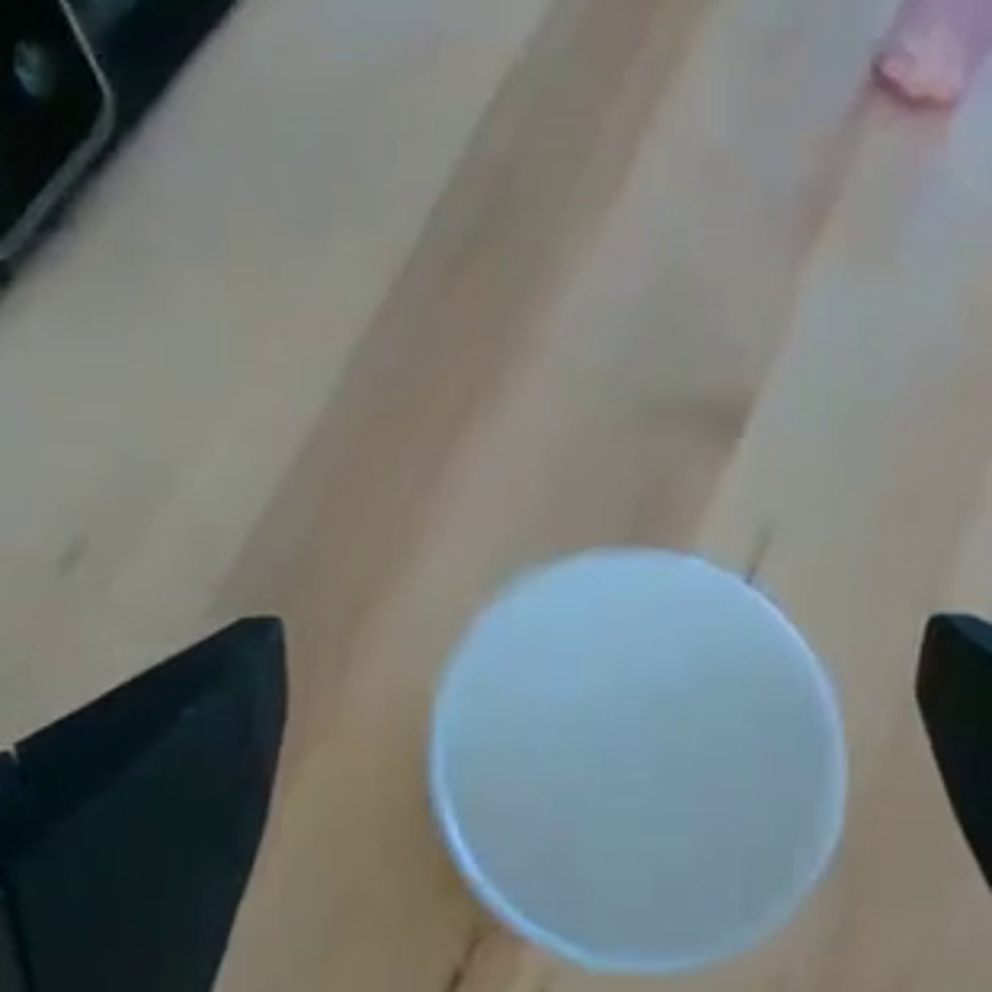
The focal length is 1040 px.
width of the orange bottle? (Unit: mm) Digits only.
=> 43
